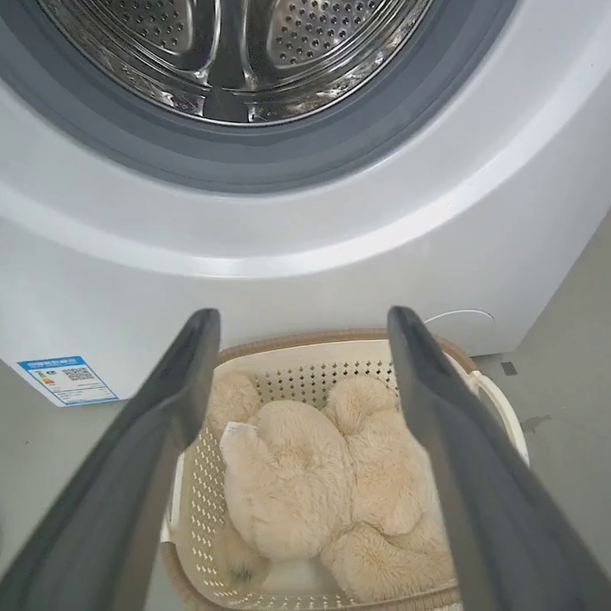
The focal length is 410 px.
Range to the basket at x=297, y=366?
From where the picture was taken, the basket at x=297, y=366 is about 46.4 centimetres away.
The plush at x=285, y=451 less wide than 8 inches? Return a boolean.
True
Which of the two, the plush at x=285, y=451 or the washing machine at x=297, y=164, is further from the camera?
Of the plush at x=285, y=451 and the washing machine at x=297, y=164, the camera is farther from the plush.
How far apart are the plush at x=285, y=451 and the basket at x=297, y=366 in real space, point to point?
Between the plush at x=285, y=451 and the basket at x=297, y=366, the distance is 11.3 centimetres.
